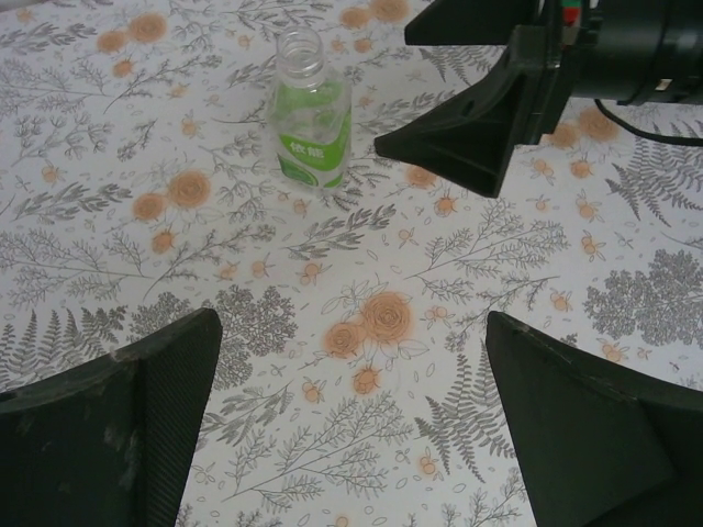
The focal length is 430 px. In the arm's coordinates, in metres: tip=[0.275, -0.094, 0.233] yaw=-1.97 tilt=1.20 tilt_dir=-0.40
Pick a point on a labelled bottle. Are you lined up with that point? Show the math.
Labelled bottle: pixel (311, 93)
Spot straight below the gripper: (352, 372)
Error right in the image: about -0.027 m
Error up in the image: about 0.167 m
Image right, in the arm's axes = (cos(yaw), sin(yaw)) = (cos(-1.97), sin(-1.97)) = (-0.389, -0.921)
Image up, in the arm's axes = (-sin(yaw), cos(yaw)) = (0.921, -0.389)
Move = error right * image right + error up * image up = -0.027 * (-0.389, -0.921) + 0.167 * (0.921, -0.389) = (0.164, -0.040) m
Goal = tip + move = (0.275, -0.094) + (0.164, -0.040) = (0.439, -0.134) m
Distance to move = sqrt(0.164^2 + (-0.040)^2) = 0.169 m
Lined up (within 0.02 m)? 0.169 >= 0.02, so no
